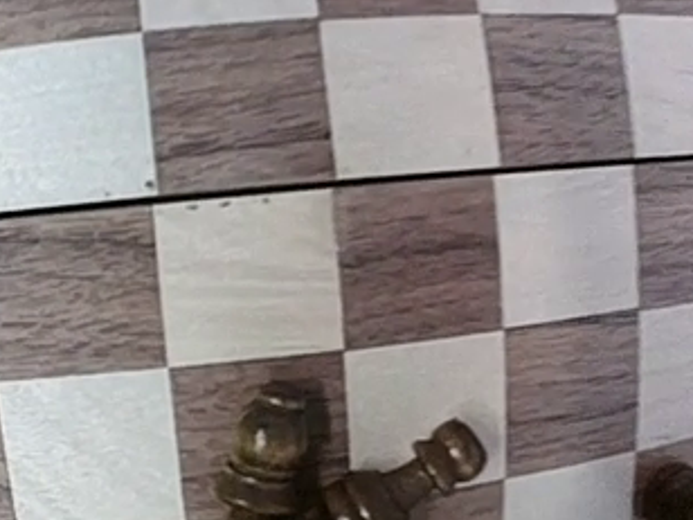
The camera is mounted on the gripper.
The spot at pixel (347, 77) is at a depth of 0.132 m.
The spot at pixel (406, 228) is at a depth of 0.136 m.
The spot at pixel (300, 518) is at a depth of 0.128 m.
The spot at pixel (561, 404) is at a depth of 0.146 m.
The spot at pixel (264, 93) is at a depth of 0.129 m.
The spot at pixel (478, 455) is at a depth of 0.126 m.
